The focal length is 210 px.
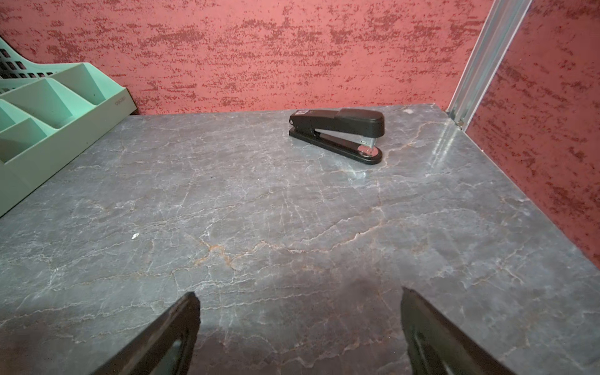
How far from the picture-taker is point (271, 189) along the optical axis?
0.273 m

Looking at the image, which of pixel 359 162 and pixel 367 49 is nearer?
pixel 359 162

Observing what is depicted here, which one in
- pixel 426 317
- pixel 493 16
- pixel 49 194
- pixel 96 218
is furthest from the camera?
pixel 493 16

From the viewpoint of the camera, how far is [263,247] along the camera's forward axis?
0.215 metres

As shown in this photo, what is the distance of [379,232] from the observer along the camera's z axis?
0.221 m

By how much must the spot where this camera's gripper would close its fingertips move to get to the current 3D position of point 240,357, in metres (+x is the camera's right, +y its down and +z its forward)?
(-0.041, 0.068, 0.058)

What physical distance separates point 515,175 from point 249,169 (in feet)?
1.340

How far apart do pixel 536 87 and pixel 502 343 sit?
0.335m

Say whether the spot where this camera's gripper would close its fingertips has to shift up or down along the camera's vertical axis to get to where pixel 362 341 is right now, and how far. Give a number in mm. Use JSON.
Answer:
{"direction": "down", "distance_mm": 59}

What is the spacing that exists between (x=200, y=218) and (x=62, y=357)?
138 mm

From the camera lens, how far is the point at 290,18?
13.92 inches

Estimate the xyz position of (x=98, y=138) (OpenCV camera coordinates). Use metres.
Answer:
(-0.356, -0.075, 0.379)

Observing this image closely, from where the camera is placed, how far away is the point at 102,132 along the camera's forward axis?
38.6 cm

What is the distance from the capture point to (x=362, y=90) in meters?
0.421

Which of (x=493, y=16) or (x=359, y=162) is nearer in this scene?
(x=359, y=162)

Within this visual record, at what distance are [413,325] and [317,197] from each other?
17.8 centimetres

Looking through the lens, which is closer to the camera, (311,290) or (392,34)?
(311,290)

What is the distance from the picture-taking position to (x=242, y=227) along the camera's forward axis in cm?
23.3

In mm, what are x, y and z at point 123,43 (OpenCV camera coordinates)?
(-322, -243, 391)

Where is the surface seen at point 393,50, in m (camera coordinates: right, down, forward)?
(0.174, -0.221, 0.375)

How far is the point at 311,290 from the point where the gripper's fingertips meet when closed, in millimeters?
97

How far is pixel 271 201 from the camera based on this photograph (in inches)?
10.19

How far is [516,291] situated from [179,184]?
14.54 inches

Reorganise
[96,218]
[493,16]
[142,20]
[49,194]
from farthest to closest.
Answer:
[142,20], [493,16], [49,194], [96,218]

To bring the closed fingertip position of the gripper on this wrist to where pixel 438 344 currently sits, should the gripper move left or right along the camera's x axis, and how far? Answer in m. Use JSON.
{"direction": "right", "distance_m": 0.047}

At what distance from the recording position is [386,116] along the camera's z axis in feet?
1.274

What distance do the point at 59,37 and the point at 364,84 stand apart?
1.909 feet
